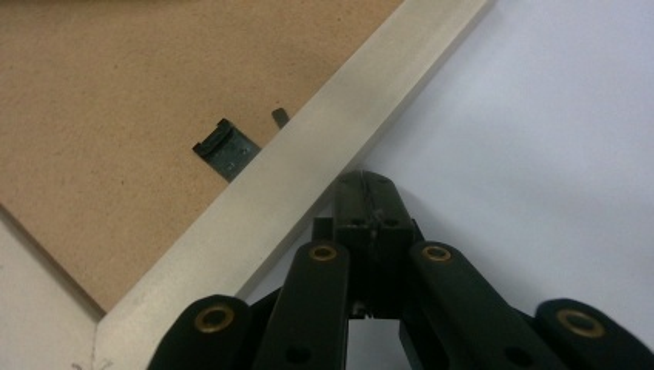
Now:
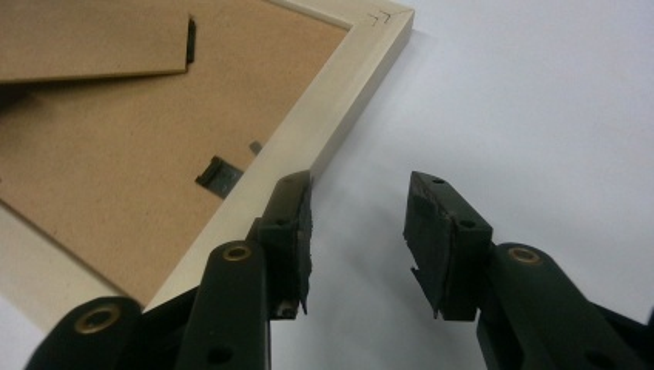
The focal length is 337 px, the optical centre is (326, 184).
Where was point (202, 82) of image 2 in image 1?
[217, 14]
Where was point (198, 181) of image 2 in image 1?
[196, 149]
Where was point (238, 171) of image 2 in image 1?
[253, 146]
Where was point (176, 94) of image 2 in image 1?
[180, 25]
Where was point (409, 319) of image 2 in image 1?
hidden
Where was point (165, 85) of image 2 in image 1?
[166, 10]
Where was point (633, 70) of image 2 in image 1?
out of view
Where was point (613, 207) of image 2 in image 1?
out of view
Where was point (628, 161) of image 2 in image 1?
out of view
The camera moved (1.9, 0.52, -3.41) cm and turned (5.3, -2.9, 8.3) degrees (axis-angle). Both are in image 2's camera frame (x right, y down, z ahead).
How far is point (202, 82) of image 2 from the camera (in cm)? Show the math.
Match in image 1: (217, 14)
Lens distortion: small
Without the rotation = (217, 14) rotated by (-5.3, 2.9, -8.3) degrees = (219, 69)
Shift in x = 219 - 202 = 17 px
Pixels from centre = 219 - 326 = -107 px
Depth = (focal length × move right - pixels from centre × move ahead) / shift = (337 × 1.9 - (-107) × (-3.41)) / 17 = (640.3 - 364.87) / 17 = 275.43 / 17 = 16.2 cm
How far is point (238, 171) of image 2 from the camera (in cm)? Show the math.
Match in image 1: (253, 146)
Lens distortion: small
Without the rotation = (253, 146) rotated by (-5.3, 2.9, -8.3) degrees = (269, 187)
Shift in x = 269 - 238 = 31 px
Pixels from centre = 269 - 326 = -57 px
Depth = (focal length × move right - pixels from centre × move ahead) / shift = (337 × 1.9 - (-57) × (-3.41)) / 31 = (640.3 - 194.37) / 31 = 445.93 / 31 = 14.4 cm
